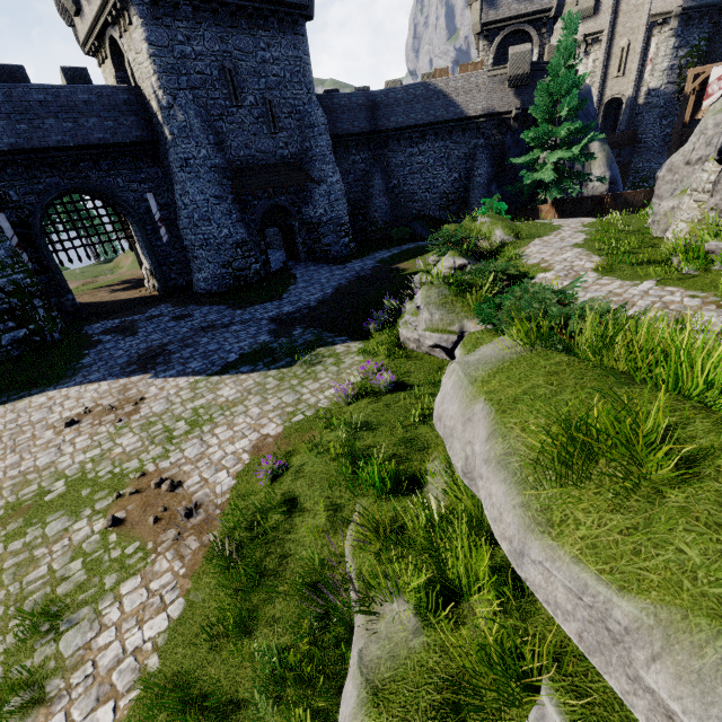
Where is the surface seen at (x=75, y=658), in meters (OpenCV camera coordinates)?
(-4.05, 4.21, 5.11)

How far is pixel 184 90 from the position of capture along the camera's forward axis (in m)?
19.0

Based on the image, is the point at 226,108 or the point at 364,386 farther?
the point at 226,108

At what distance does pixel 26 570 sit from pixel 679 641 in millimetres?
9167

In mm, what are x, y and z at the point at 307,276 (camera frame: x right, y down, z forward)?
(-3393, -5322, 22859)

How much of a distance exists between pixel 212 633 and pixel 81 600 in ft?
8.24

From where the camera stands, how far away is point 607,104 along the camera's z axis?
121ft

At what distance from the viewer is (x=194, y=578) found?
594 cm

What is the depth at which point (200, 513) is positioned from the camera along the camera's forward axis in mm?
7066

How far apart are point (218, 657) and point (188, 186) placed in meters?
22.0

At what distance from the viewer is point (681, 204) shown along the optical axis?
34.9ft

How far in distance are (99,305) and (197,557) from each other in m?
24.1

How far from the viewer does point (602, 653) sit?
6.95 feet

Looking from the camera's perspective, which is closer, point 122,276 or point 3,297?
point 3,297

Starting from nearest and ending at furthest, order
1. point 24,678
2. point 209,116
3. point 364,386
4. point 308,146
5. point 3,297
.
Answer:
point 24,678, point 364,386, point 3,297, point 209,116, point 308,146

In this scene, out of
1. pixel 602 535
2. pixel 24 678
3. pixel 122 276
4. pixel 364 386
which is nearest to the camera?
pixel 602 535

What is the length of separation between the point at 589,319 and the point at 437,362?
530 centimetres

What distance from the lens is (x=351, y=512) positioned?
245 inches

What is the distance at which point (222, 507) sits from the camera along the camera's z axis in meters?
7.14

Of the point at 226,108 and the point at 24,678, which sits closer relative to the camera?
the point at 24,678

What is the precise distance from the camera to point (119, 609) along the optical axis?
5629 millimetres

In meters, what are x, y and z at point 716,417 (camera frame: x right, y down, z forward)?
(2.43, 0.39, 2.46)

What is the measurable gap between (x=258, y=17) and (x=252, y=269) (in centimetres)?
1376
